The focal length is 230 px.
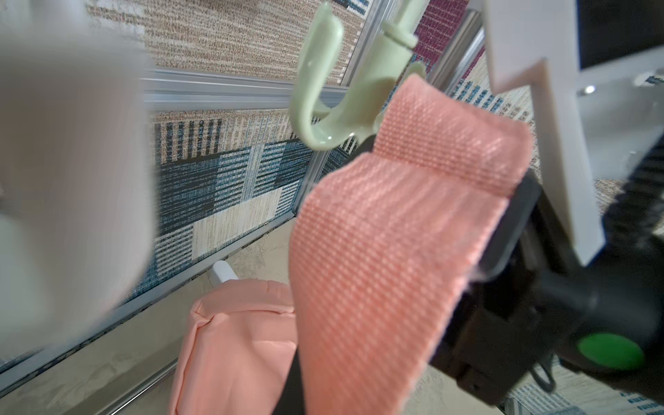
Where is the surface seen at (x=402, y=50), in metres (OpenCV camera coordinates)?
(0.030, -0.052, 0.085)

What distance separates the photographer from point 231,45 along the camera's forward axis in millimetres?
302

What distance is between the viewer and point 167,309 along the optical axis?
1.404 feet

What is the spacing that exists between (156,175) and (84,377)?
28.7cm

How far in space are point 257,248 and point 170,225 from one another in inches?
8.88

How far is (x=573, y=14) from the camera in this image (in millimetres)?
65

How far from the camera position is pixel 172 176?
357 millimetres

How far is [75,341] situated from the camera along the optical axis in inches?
13.93

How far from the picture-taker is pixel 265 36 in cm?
33.3

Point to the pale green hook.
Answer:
(333, 118)

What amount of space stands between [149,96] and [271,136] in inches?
10.82

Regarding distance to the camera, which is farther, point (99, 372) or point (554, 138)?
point (99, 372)

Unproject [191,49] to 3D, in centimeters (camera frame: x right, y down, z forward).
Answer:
(-15.0, -16.4, 26.8)

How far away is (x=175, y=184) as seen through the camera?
369mm

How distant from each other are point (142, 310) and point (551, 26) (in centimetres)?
57.1

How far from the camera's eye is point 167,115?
29.8 centimetres

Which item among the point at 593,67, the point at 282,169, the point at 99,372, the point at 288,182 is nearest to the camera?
the point at 593,67

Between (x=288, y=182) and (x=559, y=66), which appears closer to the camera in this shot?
(x=559, y=66)
